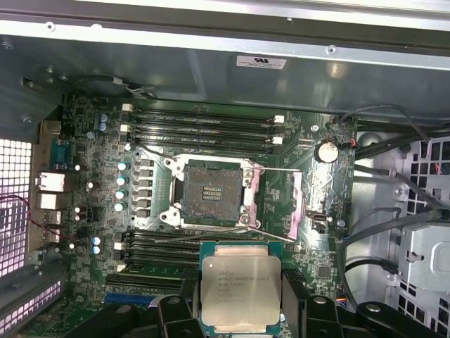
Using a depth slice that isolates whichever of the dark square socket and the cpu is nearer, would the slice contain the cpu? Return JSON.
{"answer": "yes"}
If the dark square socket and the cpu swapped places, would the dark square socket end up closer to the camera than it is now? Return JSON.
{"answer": "yes"}
